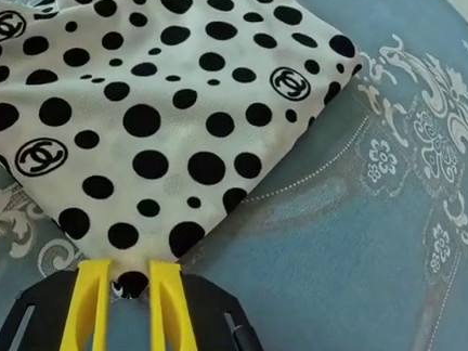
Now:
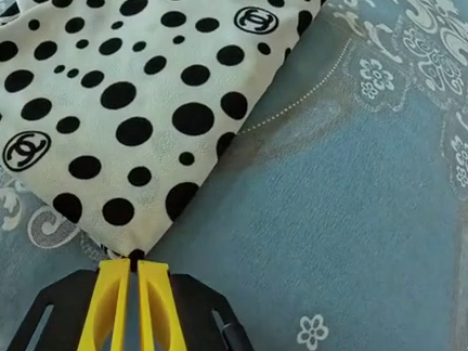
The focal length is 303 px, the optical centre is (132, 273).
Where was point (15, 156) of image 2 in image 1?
moved
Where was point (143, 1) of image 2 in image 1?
[185, 32]
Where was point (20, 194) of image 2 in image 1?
[32, 220]
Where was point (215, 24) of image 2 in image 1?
[251, 76]
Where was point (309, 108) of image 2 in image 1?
[318, 185]
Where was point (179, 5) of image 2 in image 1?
[220, 47]
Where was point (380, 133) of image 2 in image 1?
[374, 217]
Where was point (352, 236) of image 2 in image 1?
[332, 309]
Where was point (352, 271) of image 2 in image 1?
[326, 339]
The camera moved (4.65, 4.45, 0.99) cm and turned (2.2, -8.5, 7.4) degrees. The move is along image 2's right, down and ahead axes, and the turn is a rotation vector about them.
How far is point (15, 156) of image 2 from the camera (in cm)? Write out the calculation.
Match in image 1: it moved, so can't triangulate
Depth ≈ 23.9 cm
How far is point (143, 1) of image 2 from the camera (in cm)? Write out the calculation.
Match in image 1: (185, 32)
Lens distortion: too large to triangulate
Depth ≈ 23.3 cm
